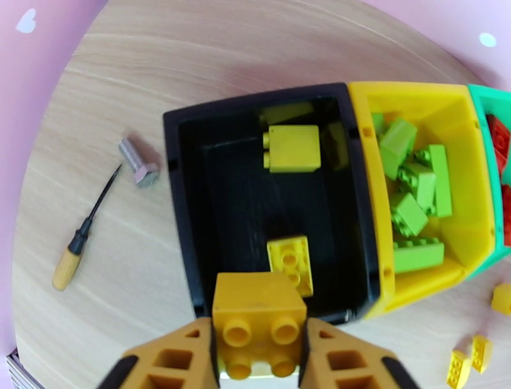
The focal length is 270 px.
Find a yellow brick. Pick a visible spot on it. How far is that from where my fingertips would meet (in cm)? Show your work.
Where the fingertips would meet: at (263, 331), depth ≈ 9.0 cm
Yellow brick: at (288, 254), depth ≈ 20.5 cm
Forward = object depth - fingertip depth = 20.5 - 9.0 = 11.5 cm
Right of the fingertips ≈ 2.2 cm
Down from the fingertips ≈ -0.6 cm
Distance = sqrt(forward^2 + right^2 + down^2) = sqrt(11.5^2 + 2.2^2 + (-0.6)^2) = 11.7 cm
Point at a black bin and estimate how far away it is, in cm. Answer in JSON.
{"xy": [233, 205], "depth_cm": 23.2}
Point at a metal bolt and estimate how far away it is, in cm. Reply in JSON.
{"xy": [146, 173], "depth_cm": 21.3}
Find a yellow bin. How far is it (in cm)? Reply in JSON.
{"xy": [441, 110], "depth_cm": 19.0}
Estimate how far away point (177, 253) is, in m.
0.234
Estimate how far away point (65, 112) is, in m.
0.238
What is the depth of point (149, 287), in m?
0.234
